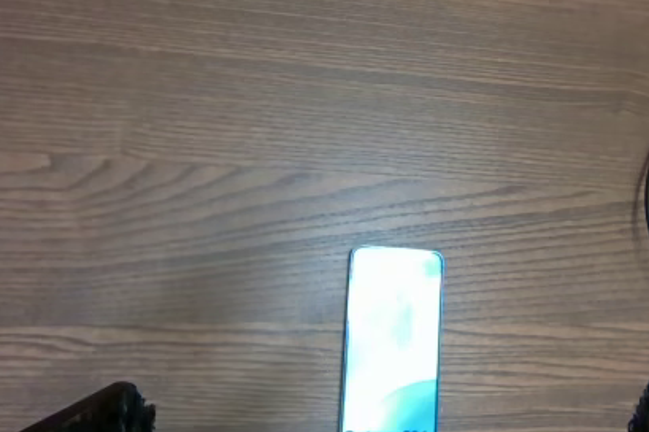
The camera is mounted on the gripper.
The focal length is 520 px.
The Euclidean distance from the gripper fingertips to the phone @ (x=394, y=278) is 316 millimeters.
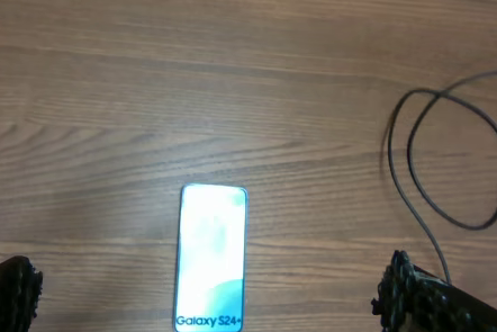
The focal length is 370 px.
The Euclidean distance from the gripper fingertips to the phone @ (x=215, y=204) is 323 millimeters.
